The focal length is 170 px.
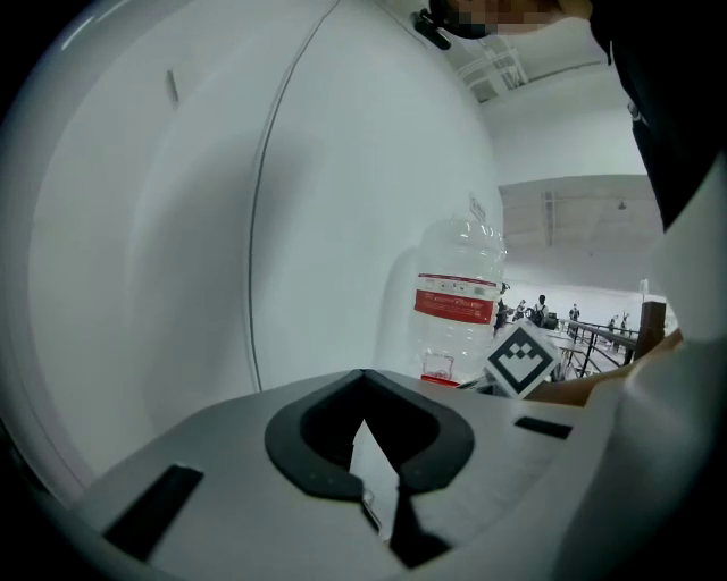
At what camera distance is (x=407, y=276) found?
1.769 ft

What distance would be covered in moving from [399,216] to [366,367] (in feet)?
1.541

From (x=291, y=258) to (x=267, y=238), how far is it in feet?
0.206

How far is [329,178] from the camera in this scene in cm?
36.7

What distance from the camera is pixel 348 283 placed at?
0.425 metres

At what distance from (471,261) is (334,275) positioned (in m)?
0.319

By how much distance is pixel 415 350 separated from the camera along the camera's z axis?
54.9cm

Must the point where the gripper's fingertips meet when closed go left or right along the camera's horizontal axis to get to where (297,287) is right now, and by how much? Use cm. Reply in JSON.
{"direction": "left", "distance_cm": 15.4}

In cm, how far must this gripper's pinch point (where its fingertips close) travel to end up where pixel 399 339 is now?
46.1

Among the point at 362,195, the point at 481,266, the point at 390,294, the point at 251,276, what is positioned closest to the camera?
the point at 251,276

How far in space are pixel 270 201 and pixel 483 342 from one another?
587 mm

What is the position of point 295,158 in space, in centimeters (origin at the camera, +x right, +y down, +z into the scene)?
(-15.5, -29.8, 31.6)

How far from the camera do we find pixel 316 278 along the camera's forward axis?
379 mm

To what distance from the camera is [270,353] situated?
0.333 m

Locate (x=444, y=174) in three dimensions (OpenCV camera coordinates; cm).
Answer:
(35.3, -51.2, 63.3)

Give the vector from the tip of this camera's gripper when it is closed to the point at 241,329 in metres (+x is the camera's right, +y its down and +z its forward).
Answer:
(-0.256, 0.027, 0.187)

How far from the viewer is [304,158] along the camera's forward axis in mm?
327

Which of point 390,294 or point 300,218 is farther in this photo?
point 390,294

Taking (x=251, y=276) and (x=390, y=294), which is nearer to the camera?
(x=251, y=276)

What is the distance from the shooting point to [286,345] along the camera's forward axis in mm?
352

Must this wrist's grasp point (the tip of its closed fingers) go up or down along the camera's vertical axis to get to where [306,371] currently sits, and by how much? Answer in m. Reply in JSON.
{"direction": "down", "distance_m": 0.146}

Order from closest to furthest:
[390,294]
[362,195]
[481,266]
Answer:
1. [481,266]
2. [362,195]
3. [390,294]

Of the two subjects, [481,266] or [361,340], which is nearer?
[481,266]

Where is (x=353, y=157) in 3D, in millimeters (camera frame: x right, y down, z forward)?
(-29, -357, 393)

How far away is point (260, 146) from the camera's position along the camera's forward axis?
26.9 centimetres

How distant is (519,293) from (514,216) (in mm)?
2783

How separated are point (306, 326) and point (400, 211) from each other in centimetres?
42.9
